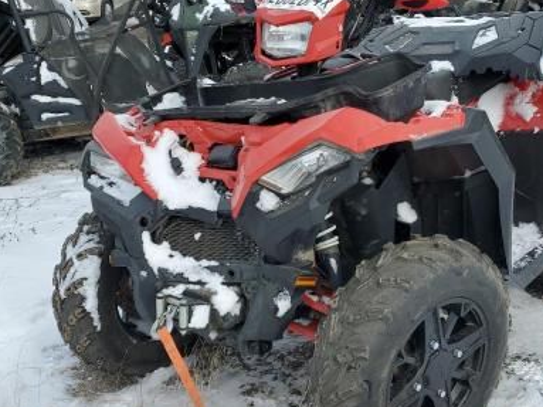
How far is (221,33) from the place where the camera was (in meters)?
8.09

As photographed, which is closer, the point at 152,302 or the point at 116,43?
the point at 152,302

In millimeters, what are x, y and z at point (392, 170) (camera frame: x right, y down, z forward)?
(421, -114, 2586)

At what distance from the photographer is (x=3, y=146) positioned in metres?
6.98

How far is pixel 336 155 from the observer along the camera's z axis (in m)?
2.20

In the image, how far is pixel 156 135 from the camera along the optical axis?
8.54ft

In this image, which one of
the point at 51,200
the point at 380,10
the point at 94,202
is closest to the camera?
the point at 94,202

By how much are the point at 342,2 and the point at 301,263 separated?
421cm

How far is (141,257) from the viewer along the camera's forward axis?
2.48 metres

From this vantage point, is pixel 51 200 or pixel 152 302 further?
pixel 51 200

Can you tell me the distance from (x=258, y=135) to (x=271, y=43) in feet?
10.4

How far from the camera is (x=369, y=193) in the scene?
2.58 meters

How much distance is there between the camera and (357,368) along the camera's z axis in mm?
2192

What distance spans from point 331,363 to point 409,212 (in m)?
0.76

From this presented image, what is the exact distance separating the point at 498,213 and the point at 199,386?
1.47m

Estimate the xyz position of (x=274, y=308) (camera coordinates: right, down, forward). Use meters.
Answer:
(0.01, 0.33, 2.35)

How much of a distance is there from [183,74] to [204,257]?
5575 millimetres

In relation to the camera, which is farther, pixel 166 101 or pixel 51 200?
pixel 51 200

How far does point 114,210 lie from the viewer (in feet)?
8.27

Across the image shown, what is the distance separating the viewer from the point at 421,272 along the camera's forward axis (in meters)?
2.30

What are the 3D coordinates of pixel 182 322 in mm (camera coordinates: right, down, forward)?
(-285, 382, 2383)

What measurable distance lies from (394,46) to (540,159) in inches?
33.8

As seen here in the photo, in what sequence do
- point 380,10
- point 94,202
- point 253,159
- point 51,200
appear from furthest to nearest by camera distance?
1. point 380,10
2. point 51,200
3. point 94,202
4. point 253,159
